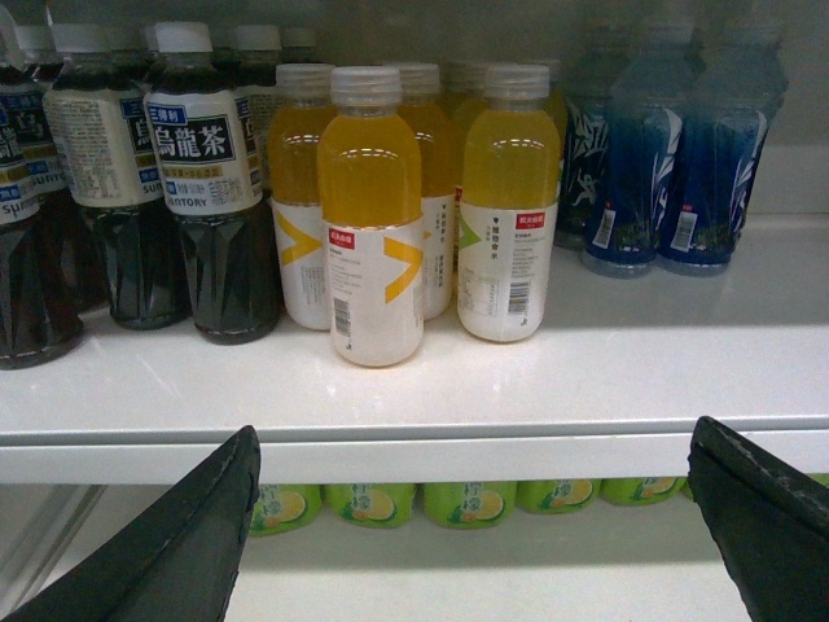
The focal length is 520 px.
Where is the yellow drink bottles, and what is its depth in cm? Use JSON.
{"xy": [373, 220], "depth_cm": 30.1}
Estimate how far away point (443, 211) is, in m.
0.366
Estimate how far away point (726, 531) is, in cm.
8.7
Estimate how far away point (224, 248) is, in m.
0.345
